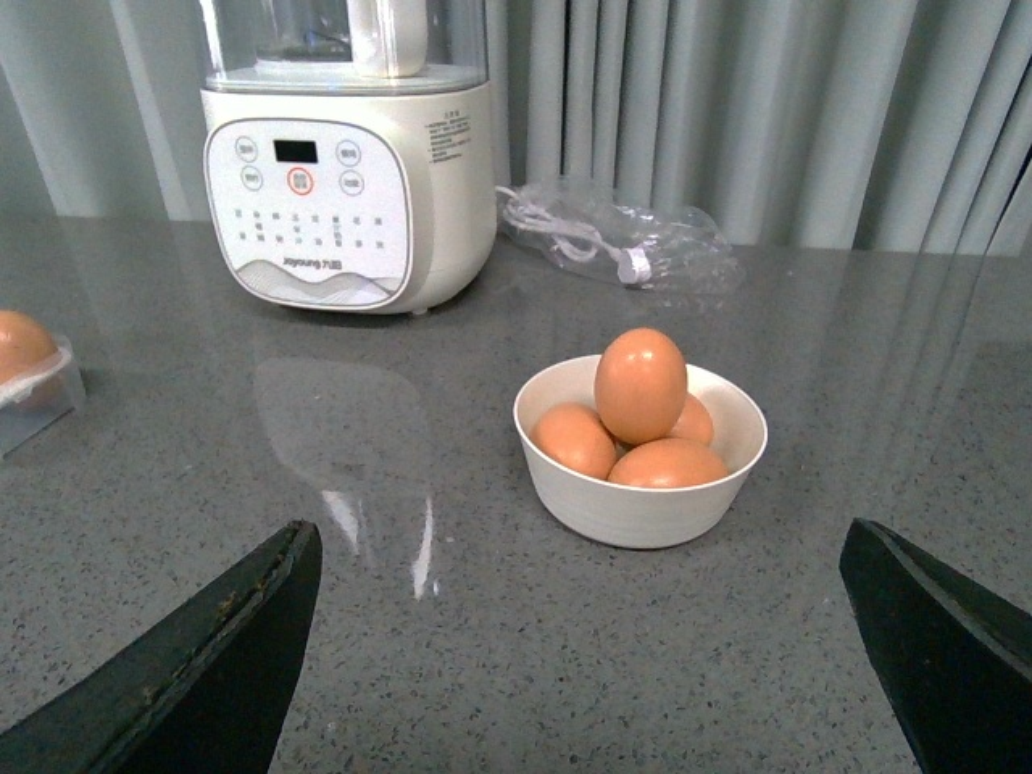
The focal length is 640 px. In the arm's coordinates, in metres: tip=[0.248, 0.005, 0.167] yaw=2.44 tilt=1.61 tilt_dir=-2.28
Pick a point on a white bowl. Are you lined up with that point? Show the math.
White bowl: at (621, 513)
Going straight down, the gripper lands: below the image
Offset right in the image ≈ 0.034 m
Offset up in the image ≈ 0.138 m
Image right, in the arm's axes = (cos(yaw), sin(yaw)) = (cos(2.44), sin(2.44)) = (-0.764, 0.645)
Image up, in the arm's axes = (-sin(yaw), cos(yaw)) = (-0.645, -0.764)
Move = offset right * image right + offset up * image up = 0.034 * (-0.764, 0.645) + 0.138 * (-0.645, -0.764) = (-0.115, -0.084) m
New position = tip + move = (0.248, 0.005) + (-0.115, -0.084) = (0.133, -0.079) m
Length of the move = sqrt((-0.115)^2 + (-0.084)^2) = 0.142 m
Lined up (within 0.02 m)? 0.142 >= 0.02, so no
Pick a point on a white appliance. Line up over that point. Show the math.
White appliance: at (347, 179)
Going straight down, the gripper lands: below the image
Offset right in the image ≈ -0.120 m
Offset up in the image ≈ 0.363 m
Image right, in the arm's axes = (cos(yaw), sin(yaw)) = (cos(2.44), sin(2.44)) = (-0.764, 0.645)
Image up, in the arm's axes = (-sin(yaw), cos(yaw)) = (-0.645, -0.764)
Move = offset right * image right + offset up * image up = -0.120 * (-0.764, 0.645) + 0.363 * (-0.645, -0.764) = (-0.142, -0.355) m
New position = tip + move = (0.248, 0.005) + (-0.142, -0.355) = (0.106, -0.350) m
Length of the move = sqrt((-0.142)^2 + (-0.355)^2) = 0.382 m
Lined up to begin with (within 0.02 m)? 0.382 >= 0.02, so no
